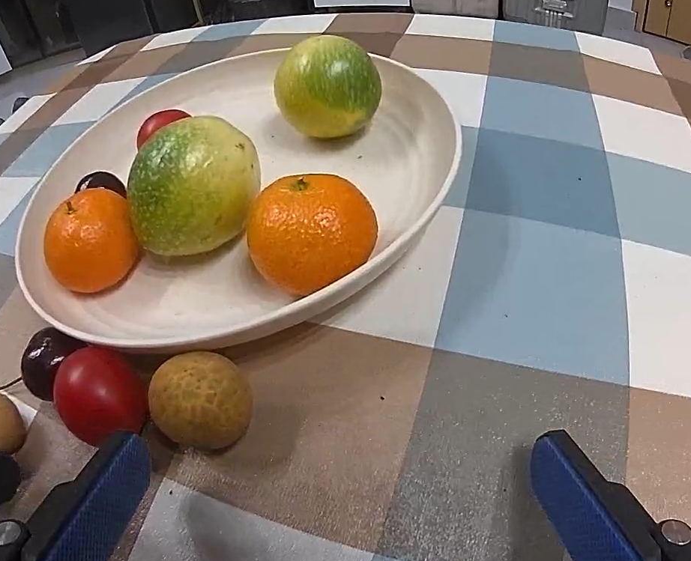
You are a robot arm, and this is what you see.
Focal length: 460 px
Input: Distance from camera to the spot at pixel (471, 366): does it exceed 0.07 m?
A. No
B. Yes
Output: B
Input: Looking at this photo, what's the depth of the spot at pixel (390, 162)?
A. 0.028 m
B. 0.053 m
C. 0.191 m
D. 0.101 m
Output: C
Input: Please tell me the depth of the spot at pixel (595, 37) as seen from the camera.
A. 0.289 m
B. 0.063 m
C. 0.135 m
D. 0.620 m
Output: A
Input: Looking at this photo, what's the depth of the spot at pixel (309, 520)?
A. 0.067 m
B. 0.108 m
Output: B
Input: Give the 3D distance separating the spot at pixel (390, 162) and the spot at pixel (309, 520).
A. 0.226 m
B. 0.143 m
Output: B
Input: What's the length of the vector from the spot at pixel (40, 371) to the spot at pixel (22, 347)?
A. 0.051 m
B. 0.032 m
Output: A
Input: What's the range from the camera to the spot at pixel (40, 371)?
A. 0.048 m
B. 0.199 m
C. 0.077 m
D. 0.124 m
Output: D
